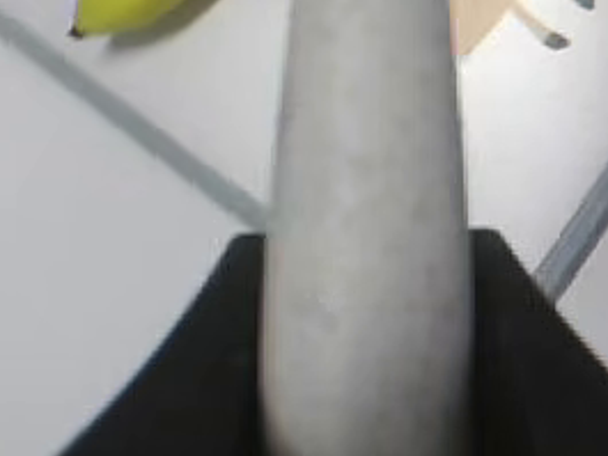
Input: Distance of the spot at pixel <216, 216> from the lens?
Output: Depth: 0.385 metres.
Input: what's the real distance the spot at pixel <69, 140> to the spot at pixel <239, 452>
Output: Around 0.332 metres.
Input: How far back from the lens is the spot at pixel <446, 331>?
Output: Depth: 0.093 metres.
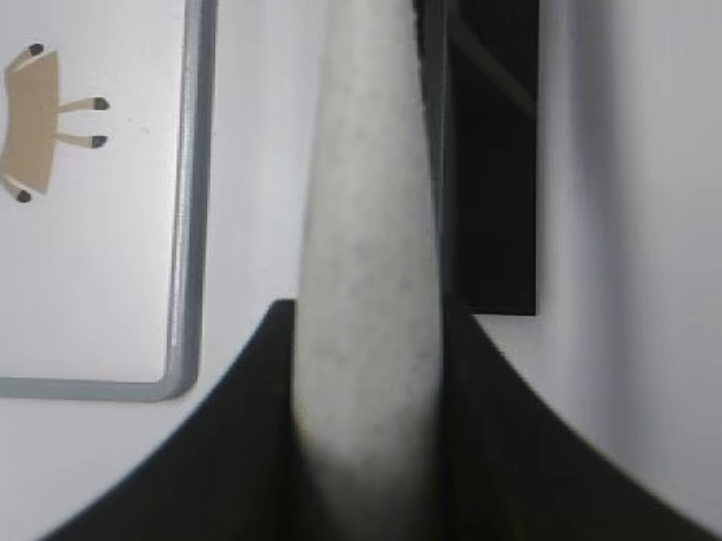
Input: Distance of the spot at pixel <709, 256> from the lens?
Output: Depth: 0.297 metres.
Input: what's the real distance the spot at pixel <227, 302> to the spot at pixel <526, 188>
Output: Around 0.128 metres.
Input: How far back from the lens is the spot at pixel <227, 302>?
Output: Depth: 0.325 metres.
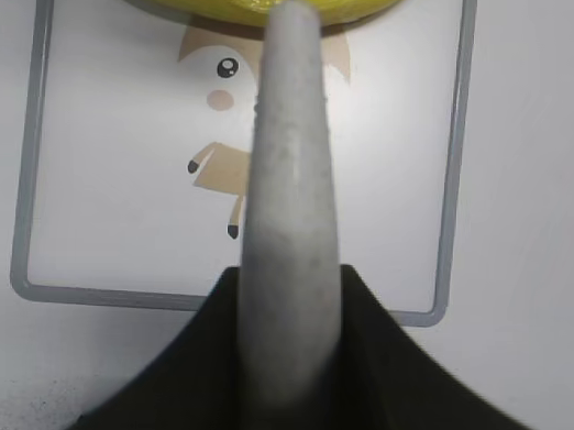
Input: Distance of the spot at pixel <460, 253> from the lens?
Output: Depth: 0.289 metres.
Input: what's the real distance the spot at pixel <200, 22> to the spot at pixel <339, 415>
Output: Around 0.228 metres.
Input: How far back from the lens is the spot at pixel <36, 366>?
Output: Depth: 0.276 metres.
